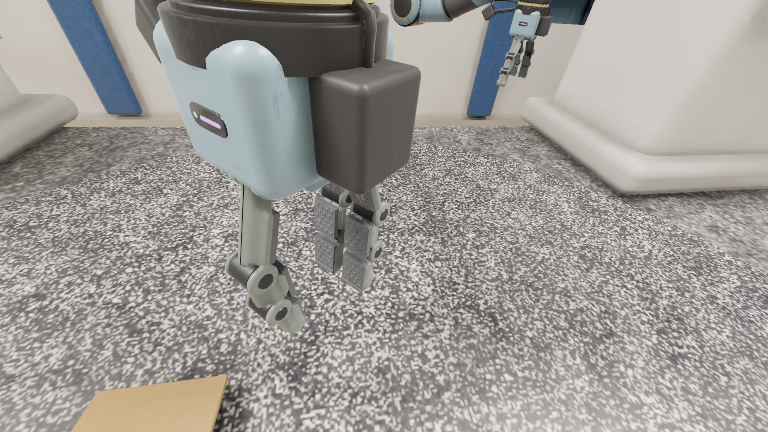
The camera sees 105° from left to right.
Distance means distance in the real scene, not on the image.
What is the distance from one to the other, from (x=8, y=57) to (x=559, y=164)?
3.075m

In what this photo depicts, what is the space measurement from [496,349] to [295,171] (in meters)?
0.272

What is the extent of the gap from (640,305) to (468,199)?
0.800 ft

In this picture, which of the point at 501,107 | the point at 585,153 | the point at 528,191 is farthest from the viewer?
the point at 501,107

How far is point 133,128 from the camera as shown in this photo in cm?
58.5

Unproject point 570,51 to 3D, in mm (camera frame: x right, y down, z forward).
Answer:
(1482, -1307, 2349)

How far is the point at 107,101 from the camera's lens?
1978 mm

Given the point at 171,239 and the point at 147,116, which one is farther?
the point at 147,116

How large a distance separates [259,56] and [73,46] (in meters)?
2.675

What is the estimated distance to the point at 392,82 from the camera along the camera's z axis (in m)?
0.084

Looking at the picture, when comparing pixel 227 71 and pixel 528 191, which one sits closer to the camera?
pixel 227 71

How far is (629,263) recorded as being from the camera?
15.17 inches

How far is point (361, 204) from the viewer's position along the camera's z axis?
0.168m

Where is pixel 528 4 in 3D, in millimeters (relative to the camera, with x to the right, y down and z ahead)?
(300, -439, 614)

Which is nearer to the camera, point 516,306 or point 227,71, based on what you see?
point 227,71

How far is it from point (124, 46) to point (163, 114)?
0.443m

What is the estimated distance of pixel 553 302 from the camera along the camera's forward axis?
1.083ft

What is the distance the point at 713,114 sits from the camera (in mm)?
465

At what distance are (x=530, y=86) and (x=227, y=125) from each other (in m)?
2.914

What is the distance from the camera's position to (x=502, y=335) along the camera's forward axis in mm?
295

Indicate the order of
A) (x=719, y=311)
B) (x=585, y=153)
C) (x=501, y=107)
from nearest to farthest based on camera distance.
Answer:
(x=719, y=311)
(x=585, y=153)
(x=501, y=107)

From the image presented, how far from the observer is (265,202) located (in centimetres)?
11.9

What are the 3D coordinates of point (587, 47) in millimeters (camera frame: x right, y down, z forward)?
(408, -338, 592)
